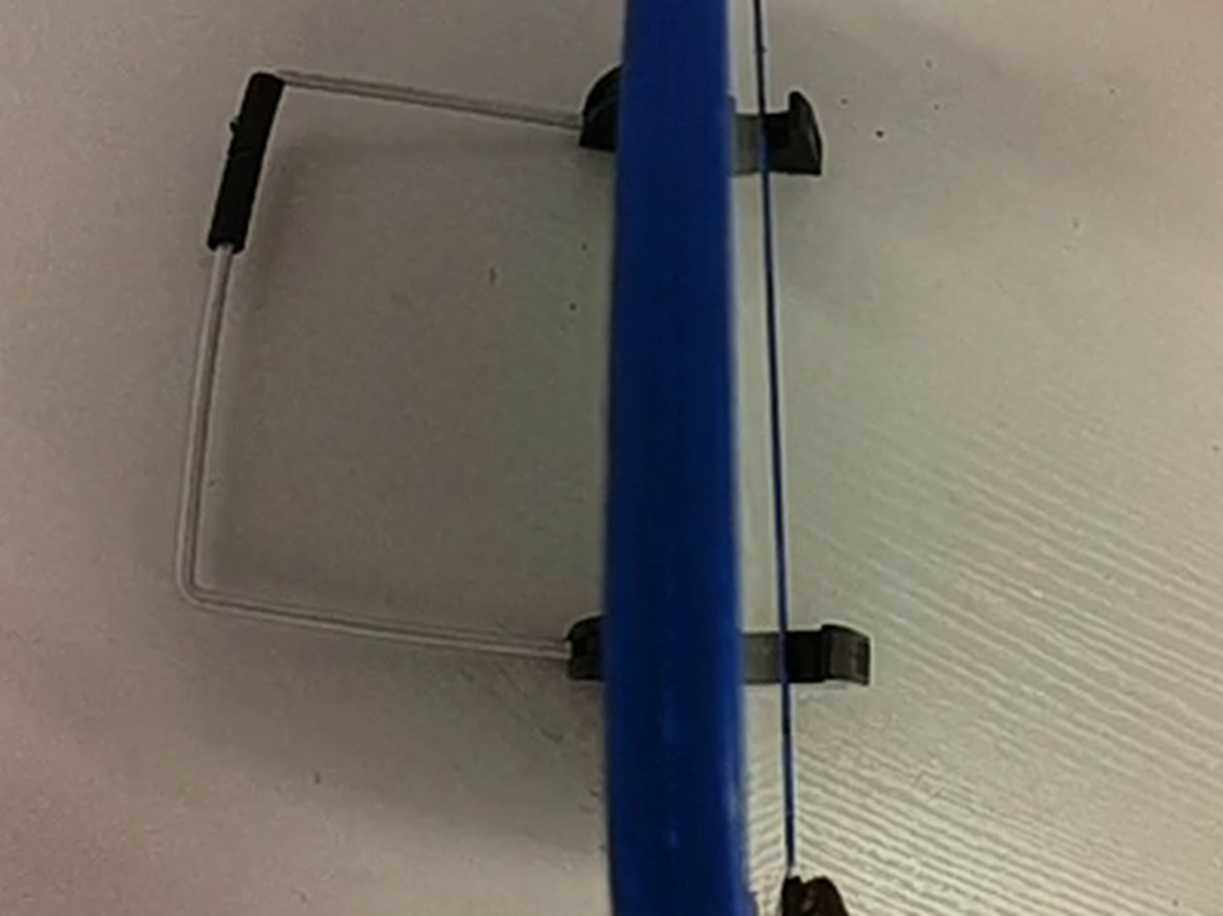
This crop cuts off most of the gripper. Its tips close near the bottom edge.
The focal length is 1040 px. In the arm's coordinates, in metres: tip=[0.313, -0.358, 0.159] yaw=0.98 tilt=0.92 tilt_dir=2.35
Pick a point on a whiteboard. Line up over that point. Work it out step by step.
Whiteboard: at (1126, 375)
Going straight down, the gripper lands at: (600, 878)
Gap right in the image ≈ 0.162 m
Gap up in the image ≈ 0.153 m
Image right, in the arm's axes = (cos(yaw), sin(yaw)) = (cos(0.98), sin(0.98)) = (0.557, 0.830)
Image up, in the arm's axes = (-sin(yaw), cos(yaw)) = (-0.830, 0.557)
Move = gap right × image right + gap up × image up = 0.162 × (0.557, 0.830) + 0.153 × (-0.830, 0.557) = (-0.037, 0.220) m
New position = tip + move = (0.313, -0.358) + (-0.037, 0.220) = (0.276, -0.138) m
Length of the move = √((-0.037)² + 0.220²) = 0.223 m
Lined up already (within 0.02 m)? 0.223 ≥ 0.02, so no
